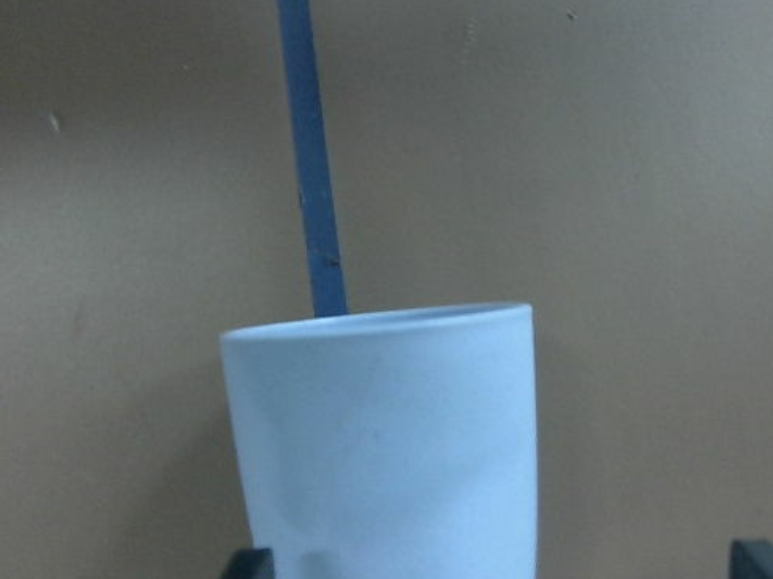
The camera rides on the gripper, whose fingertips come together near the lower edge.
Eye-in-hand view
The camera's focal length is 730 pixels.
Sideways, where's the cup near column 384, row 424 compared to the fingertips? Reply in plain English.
For the fingers to line up with the cup, the hand should shift 2.4cm to the left.
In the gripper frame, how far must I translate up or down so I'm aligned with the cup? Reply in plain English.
In the gripper frame, the cup's up/down displacement from the approach line is 3.2cm up.
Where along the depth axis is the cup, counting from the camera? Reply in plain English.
In camera coordinates, the cup has a depth of 15.3cm.
